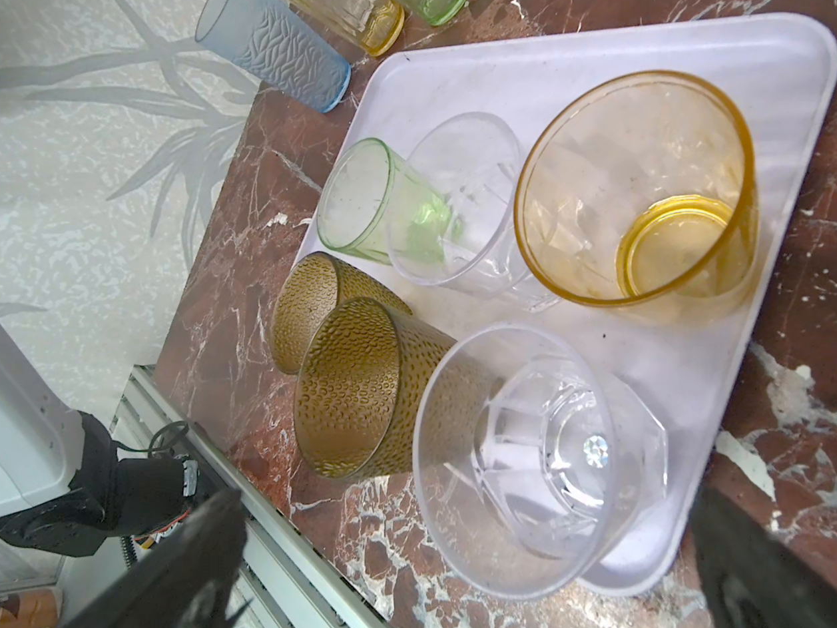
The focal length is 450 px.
I need the approach-axis distance from the fingertips to the tray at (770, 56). [cm] Digits only.
18.2
how much do we shift the wrist sideways to center the fingers on the tray
[cm]
right: 15.2
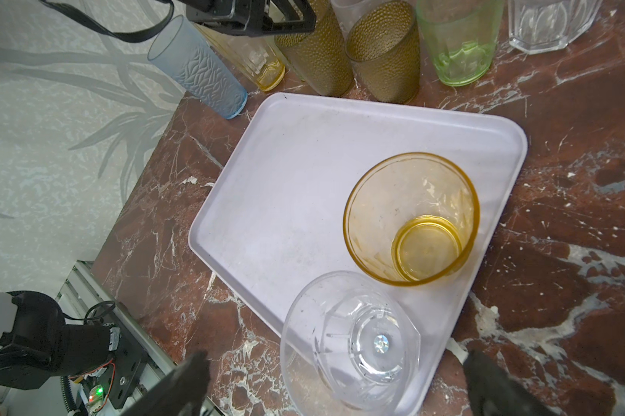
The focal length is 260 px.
I need the approach-axis distance from the fingertips to the tray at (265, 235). [cm] Digits only.
23.0
how much do we shift the wrist sideways to center the fingers on the tray
[cm]
left: 9.3
